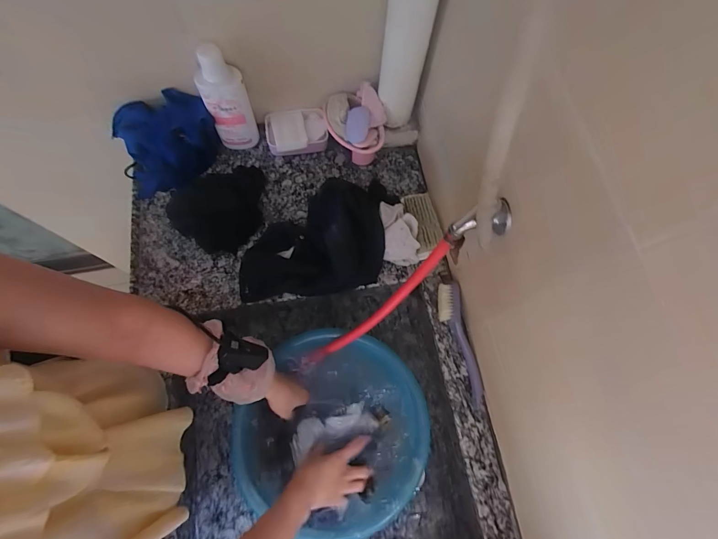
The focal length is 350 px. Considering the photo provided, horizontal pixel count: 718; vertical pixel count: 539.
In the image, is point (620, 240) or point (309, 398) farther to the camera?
point (309, 398)

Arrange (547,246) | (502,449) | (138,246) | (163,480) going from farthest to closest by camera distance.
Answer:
1. (138,246)
2. (502,449)
3. (547,246)
4. (163,480)

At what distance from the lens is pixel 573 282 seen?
1.816ft

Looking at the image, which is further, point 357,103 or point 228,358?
point 357,103

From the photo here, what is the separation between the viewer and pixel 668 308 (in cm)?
50.9

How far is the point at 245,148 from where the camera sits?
750 millimetres

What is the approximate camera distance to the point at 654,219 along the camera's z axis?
1.516 ft

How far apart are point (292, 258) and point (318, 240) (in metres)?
0.055

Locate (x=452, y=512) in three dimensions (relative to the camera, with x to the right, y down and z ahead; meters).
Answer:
(0.191, 0.493, 0.710)

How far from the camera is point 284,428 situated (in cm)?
64.2

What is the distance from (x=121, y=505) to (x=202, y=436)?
347 mm

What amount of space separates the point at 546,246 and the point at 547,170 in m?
0.131

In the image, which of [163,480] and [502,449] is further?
[502,449]

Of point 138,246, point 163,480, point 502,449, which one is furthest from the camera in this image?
point 138,246

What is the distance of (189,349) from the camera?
45.6 cm

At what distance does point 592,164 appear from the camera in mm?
447

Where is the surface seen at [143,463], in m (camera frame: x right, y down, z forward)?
(-0.271, 0.243, 0.440)

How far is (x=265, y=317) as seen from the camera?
805 millimetres

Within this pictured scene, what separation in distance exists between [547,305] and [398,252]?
0.878 feet

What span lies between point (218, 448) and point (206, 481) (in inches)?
2.54

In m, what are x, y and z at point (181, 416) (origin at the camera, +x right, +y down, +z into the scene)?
(-0.267, 0.220, 0.526)

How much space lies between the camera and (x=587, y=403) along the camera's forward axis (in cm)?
57.8

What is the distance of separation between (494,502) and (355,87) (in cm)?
80.9
